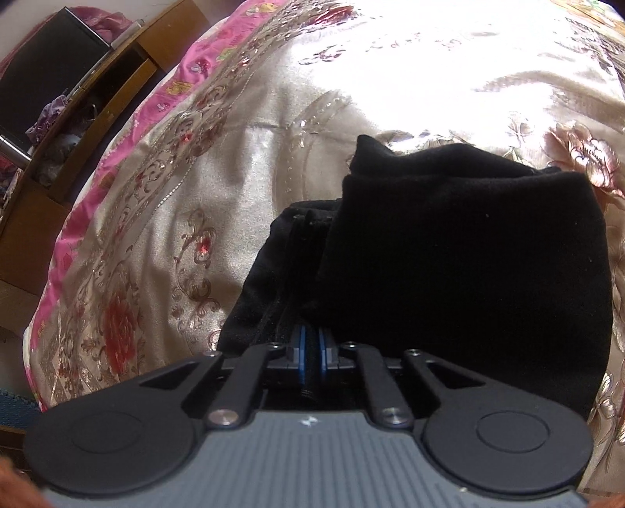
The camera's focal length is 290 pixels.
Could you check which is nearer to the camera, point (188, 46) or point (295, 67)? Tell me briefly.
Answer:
Weighing point (188, 46) against point (295, 67) for camera distance, the nearer is point (295, 67).
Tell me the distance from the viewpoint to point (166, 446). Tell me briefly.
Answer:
The z-distance from the camera to point (166, 446) is 4.4 cm.
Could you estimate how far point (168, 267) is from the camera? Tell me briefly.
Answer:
The distance between the lens and point (168, 267) is 26.2 cm.
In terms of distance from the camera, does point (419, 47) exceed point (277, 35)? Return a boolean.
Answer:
false
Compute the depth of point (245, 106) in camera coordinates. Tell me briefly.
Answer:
Seen from the camera, point (245, 106) lies at a depth of 31.5 cm.
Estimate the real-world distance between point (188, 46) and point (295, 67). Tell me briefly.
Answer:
distance from point (188, 46) to point (295, 67) is roughly 98.7 cm
